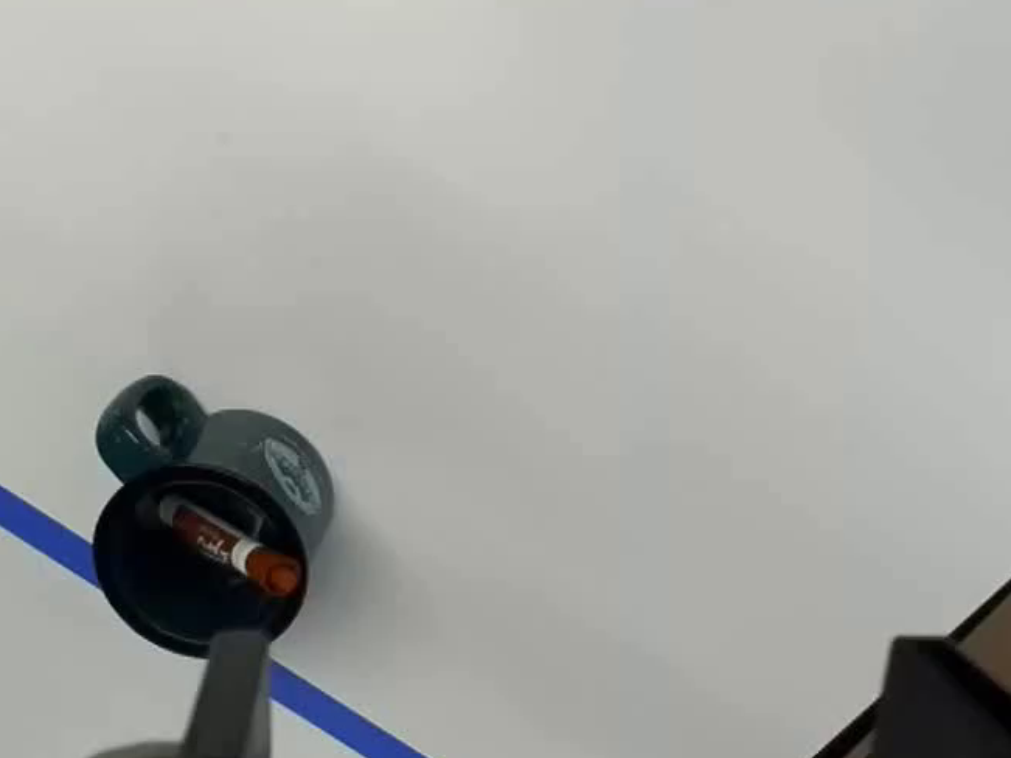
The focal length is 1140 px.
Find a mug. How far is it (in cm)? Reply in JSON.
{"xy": [225, 469], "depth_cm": 52.0}
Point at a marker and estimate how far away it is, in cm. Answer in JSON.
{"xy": [274, 570], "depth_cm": 51.9}
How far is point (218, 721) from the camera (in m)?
0.131
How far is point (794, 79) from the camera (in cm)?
48.9
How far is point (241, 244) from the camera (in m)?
0.563
